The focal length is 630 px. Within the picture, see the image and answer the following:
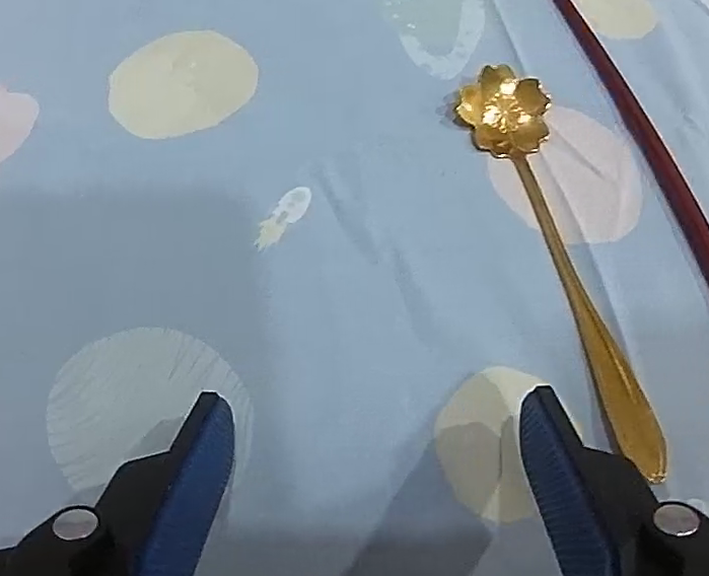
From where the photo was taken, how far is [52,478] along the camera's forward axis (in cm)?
12.5

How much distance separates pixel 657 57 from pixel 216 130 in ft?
0.496

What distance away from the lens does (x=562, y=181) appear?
0.164m

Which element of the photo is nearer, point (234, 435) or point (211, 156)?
point (234, 435)

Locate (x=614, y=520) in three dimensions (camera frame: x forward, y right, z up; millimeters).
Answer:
(80, 37, -34)

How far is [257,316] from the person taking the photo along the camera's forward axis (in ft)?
0.474

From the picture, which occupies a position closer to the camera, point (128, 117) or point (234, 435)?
point (234, 435)

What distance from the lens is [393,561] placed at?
0.121 meters

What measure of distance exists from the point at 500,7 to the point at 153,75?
119 millimetres

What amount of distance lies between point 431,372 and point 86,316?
0.083m

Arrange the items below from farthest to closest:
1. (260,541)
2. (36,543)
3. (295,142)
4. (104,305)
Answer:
(295,142)
(104,305)
(260,541)
(36,543)

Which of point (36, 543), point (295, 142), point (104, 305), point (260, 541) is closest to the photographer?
point (36, 543)

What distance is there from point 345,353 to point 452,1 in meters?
0.130

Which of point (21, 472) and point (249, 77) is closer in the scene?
point (21, 472)

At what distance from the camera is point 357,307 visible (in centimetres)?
14.6

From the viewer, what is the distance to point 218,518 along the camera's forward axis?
12.4 cm

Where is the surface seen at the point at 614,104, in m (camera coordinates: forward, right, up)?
(0.178, 0.082, 0.057)

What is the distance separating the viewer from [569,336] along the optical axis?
0.473 feet

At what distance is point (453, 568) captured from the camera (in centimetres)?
12.0

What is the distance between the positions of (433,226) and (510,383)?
0.044m

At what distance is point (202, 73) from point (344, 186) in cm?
6.0

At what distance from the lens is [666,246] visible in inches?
6.13

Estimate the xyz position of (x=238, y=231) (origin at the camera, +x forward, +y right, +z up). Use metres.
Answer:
(0.154, -0.029, 0.014)
